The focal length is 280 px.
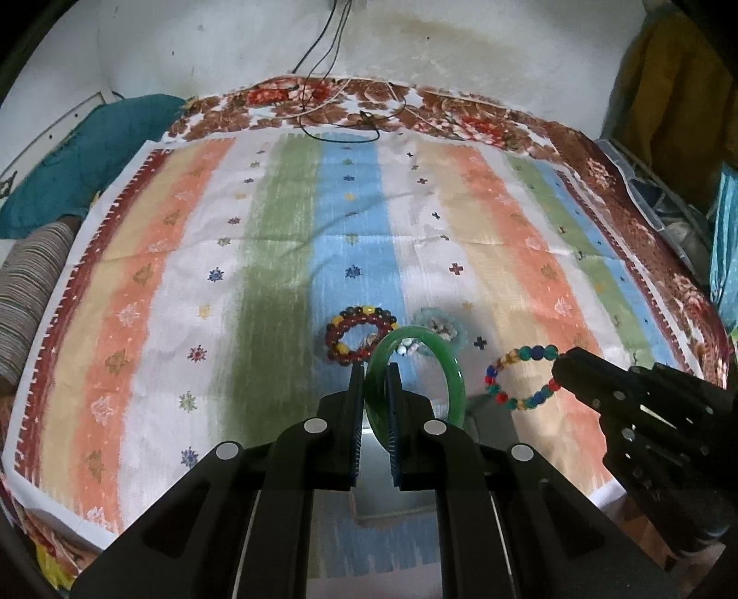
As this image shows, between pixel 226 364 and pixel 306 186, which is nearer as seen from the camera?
pixel 226 364

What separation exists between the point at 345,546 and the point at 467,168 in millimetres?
704

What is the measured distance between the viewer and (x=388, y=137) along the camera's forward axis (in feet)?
2.023

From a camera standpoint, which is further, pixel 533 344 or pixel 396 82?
pixel 396 82

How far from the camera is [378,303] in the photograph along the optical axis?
34.3cm

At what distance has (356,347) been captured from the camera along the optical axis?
1.002ft

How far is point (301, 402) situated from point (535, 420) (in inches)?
10.18

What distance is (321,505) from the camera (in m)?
0.199

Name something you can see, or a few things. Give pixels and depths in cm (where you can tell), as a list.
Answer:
- multicoloured bead bracelet (521,378)
- dark red bead bracelet (361,334)
- striped cloth (277,231): 39.2 cm
- green bangle (455,383)

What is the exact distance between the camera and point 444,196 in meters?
0.492

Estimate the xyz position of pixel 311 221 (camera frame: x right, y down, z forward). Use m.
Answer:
(-0.095, -0.125, 0.412)

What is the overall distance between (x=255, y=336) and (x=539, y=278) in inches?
16.71

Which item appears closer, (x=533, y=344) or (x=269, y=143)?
(x=533, y=344)

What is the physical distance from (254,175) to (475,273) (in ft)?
1.420

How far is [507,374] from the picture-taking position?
302mm

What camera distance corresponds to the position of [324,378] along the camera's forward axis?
0.279m

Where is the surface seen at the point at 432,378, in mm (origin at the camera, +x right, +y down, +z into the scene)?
(64, 81, 297)

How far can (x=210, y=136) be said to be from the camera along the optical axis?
56.1 centimetres
